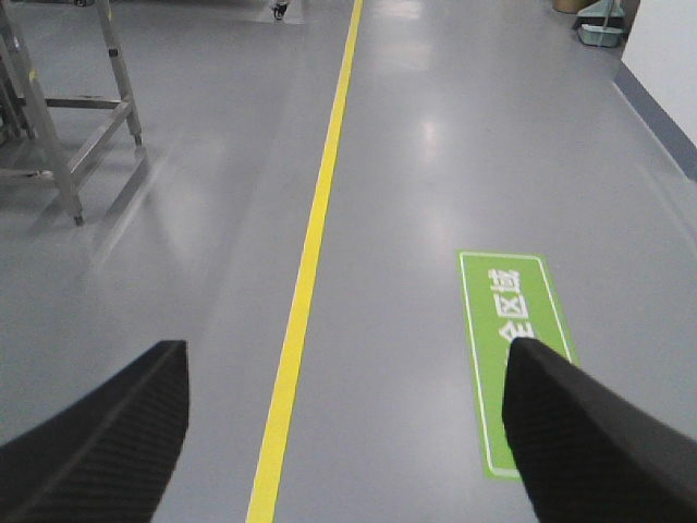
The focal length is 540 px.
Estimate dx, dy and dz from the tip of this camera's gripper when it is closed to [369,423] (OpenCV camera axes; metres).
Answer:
(0.047, 0.394, 1.155)

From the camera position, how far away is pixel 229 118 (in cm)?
246.1

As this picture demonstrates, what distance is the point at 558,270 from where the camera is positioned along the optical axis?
1715 millimetres

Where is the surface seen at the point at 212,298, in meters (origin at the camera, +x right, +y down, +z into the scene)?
(-0.401, 0.159, 1.583)

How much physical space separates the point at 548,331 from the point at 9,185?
6.362 ft

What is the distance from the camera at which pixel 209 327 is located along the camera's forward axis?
4.902 feet

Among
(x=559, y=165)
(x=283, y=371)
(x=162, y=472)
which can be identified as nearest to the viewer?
(x=162, y=472)

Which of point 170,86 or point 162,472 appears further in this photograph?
point 170,86

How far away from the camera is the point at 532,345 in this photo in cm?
11.9

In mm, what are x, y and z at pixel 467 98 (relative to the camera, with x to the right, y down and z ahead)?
(587, -725, 2690)

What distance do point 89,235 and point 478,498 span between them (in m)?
1.418

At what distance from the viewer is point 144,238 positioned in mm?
1787

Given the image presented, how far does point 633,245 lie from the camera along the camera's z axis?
5.980 feet

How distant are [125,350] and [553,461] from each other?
4.906 ft

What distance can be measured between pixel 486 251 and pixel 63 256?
135.3cm

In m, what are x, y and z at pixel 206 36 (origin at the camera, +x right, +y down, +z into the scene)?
(-0.866, -1.257, 3.276)

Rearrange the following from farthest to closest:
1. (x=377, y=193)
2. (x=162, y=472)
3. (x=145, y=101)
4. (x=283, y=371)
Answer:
(x=145, y=101) > (x=377, y=193) > (x=283, y=371) > (x=162, y=472)

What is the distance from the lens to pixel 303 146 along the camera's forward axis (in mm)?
2285

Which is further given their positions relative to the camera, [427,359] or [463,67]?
[463,67]

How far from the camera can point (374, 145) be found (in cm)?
230.9

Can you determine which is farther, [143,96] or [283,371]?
[143,96]

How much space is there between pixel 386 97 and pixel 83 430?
2710 mm

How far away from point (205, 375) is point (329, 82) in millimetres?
1938

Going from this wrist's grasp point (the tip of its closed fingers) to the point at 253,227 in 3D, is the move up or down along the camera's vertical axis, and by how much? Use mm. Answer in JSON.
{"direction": "up", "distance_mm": 88}

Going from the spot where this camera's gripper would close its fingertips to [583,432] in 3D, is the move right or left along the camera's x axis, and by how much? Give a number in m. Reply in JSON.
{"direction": "right", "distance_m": 0.034}

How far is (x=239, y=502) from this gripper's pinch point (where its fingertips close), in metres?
1.150

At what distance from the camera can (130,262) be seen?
1.696m
